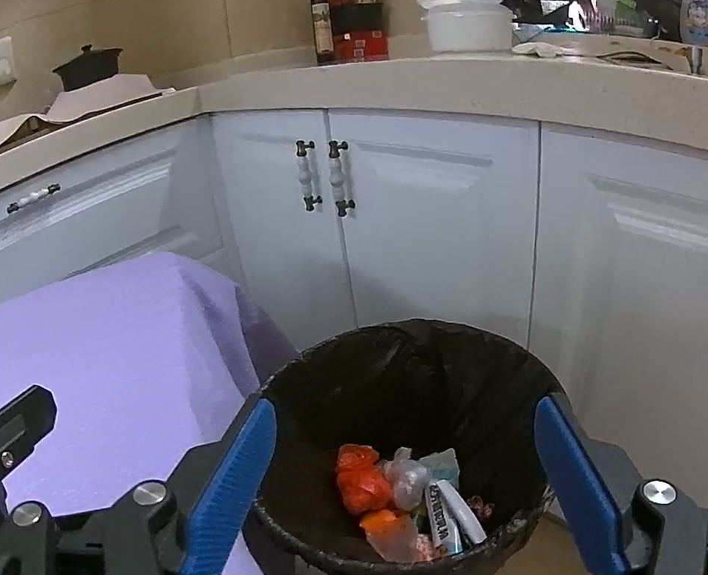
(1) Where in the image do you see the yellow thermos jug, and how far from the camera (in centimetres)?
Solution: I can't see the yellow thermos jug here.
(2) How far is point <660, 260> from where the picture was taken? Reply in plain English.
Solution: Around 37.5 centimeters.
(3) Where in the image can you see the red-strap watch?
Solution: This image doesn't seem to have a red-strap watch in it.
